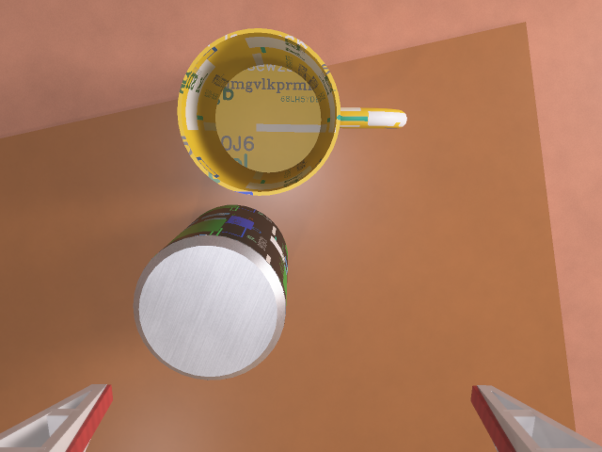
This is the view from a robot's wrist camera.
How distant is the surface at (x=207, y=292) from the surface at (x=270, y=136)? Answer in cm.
13
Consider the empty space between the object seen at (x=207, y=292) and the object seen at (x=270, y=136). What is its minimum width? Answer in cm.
2
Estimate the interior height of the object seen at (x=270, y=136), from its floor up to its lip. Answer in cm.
9
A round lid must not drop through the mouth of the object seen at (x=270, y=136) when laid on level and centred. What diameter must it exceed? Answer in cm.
7
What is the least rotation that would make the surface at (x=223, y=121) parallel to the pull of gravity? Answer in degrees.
90
